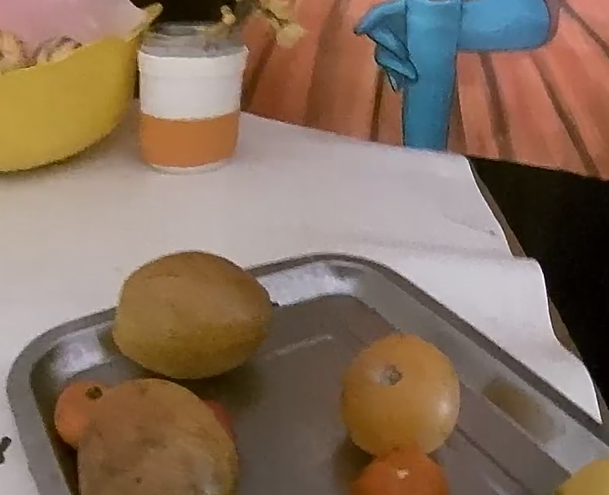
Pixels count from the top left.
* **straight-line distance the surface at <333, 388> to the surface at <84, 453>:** 0.121 m.
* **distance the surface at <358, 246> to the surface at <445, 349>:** 0.113 m.
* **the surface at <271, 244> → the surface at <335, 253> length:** 0.053 m.
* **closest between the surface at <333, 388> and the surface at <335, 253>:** The surface at <333, 388>.
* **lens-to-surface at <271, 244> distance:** 0.374 m.
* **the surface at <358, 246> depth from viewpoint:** 0.376 m.
